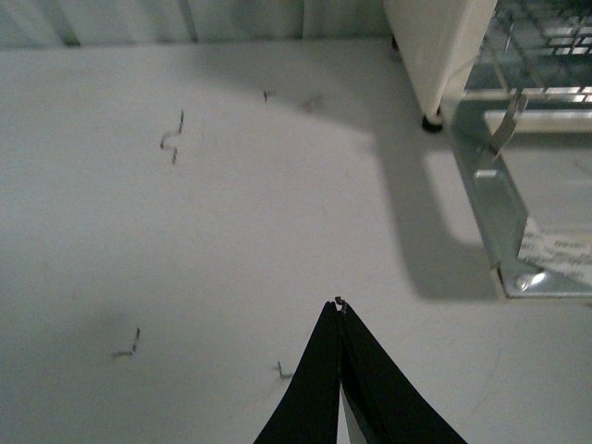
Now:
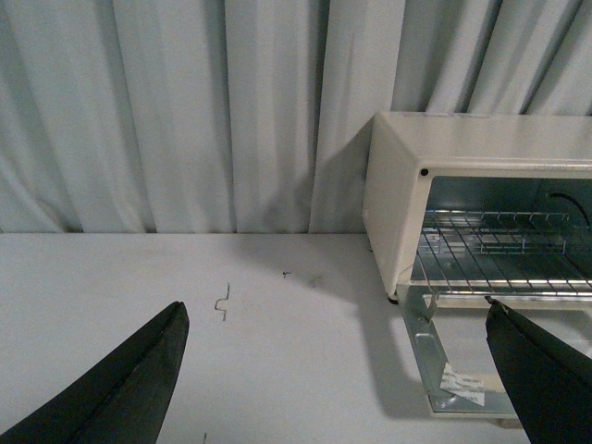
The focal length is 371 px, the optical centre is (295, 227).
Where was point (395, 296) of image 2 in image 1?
[438, 117]
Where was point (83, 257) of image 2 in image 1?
out of view
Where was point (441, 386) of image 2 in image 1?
[521, 255]
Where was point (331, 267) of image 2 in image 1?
[335, 85]
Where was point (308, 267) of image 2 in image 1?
[301, 86]
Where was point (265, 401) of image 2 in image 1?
[231, 279]
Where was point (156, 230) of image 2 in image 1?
[79, 42]
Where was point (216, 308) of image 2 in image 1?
[163, 146]
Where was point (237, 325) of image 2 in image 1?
[193, 169]
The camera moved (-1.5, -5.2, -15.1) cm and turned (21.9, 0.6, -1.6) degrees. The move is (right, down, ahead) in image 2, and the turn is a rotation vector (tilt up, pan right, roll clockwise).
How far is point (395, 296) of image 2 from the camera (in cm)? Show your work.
In image 1: (438, 117)
Lens distortion: small
Without the rotation = (438, 117) rotated by (-21.9, -0.6, 1.6) degrees = (430, 266)
Parallax in x = 430 - 395 = 35 px
Pixels from centre = 430 - 295 = 135 px
Depth = (focal length * move right - pixels from centre * move ahead) / parallax = (371 * (-1.5) - 135 * (-15.1)) / 35 = (-556.5 - (-2038.5)) / 35 = 1482 / 35 = 42.3 cm
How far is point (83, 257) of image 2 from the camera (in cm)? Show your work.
In image 1: out of view, so can't triangulate
Estimated depth ≈ 54.2 cm
